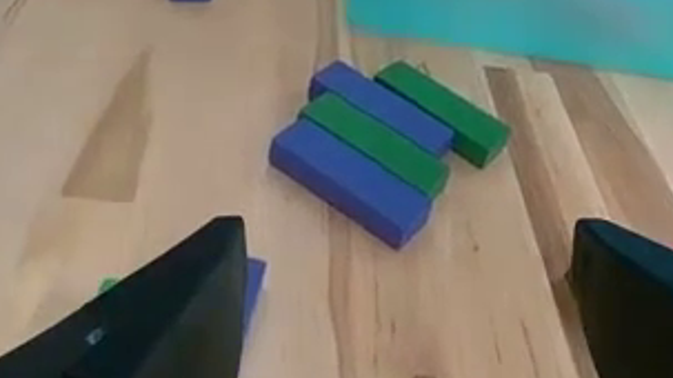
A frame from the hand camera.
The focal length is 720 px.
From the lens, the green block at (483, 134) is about 36.5cm away.
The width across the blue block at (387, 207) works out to 2.6cm.
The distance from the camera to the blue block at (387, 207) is 31.5cm.
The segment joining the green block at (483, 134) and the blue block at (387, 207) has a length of 7.7cm.
